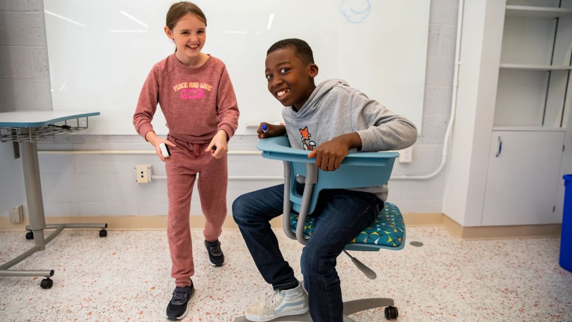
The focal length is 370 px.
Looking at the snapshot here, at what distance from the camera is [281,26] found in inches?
90.0

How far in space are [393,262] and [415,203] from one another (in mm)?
680

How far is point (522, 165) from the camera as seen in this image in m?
2.31

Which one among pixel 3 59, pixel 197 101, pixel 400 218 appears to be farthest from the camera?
pixel 3 59

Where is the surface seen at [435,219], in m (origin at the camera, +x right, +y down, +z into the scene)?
(1.07, 0.42, 2.63)

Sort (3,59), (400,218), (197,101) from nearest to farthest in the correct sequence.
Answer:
1. (400,218)
2. (197,101)
3. (3,59)

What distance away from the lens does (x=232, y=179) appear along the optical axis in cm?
246

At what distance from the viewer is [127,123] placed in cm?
234

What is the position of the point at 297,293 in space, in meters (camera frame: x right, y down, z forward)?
(0.04, 0.51, 1.43)

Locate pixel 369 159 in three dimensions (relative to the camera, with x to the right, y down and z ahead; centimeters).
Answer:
(23, 0, 101)

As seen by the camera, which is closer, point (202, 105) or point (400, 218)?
point (400, 218)

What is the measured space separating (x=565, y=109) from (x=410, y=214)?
116 centimetres

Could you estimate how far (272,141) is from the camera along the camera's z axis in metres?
1.29

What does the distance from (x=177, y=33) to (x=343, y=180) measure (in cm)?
97

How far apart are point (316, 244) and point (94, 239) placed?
1.75 meters

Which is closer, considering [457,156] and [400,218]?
[400,218]

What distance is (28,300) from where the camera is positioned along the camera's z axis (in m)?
1.66

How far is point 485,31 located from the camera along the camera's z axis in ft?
7.10

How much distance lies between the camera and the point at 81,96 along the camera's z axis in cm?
229

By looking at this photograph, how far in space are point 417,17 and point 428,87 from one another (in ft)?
1.48

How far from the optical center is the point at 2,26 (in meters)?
2.21

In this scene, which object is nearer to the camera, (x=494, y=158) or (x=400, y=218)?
(x=400, y=218)

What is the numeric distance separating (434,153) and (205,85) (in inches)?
65.8
